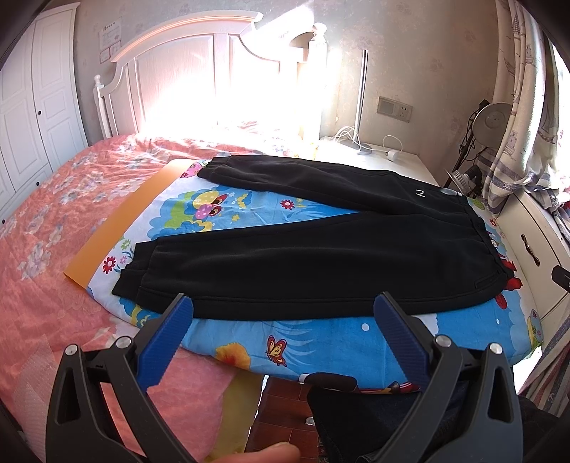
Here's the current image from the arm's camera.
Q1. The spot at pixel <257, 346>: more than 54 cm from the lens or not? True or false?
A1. False

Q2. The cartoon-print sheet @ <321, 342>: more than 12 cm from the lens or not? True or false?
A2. True

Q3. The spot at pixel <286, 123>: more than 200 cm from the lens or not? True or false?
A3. False

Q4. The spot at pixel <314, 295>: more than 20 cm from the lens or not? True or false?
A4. True

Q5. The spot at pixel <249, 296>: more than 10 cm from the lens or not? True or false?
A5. True

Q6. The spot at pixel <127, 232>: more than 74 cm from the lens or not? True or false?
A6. False

